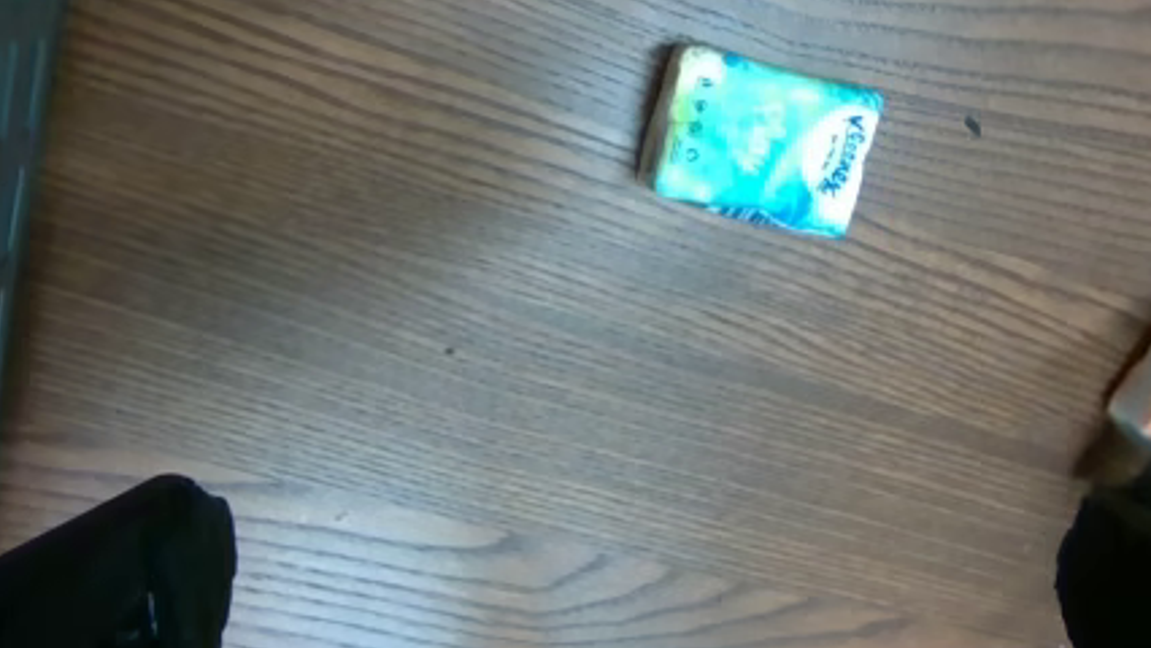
Does the green-and-teal packet at column 757, row 133 surpass 2 centimeters in width? Yes.
distance from camera to the green-and-teal packet at column 757, row 133? Roughly 29.8 centimeters.
I'm curious how long the green-and-teal packet at column 757, row 133 is. Roughly 7.6 centimeters.
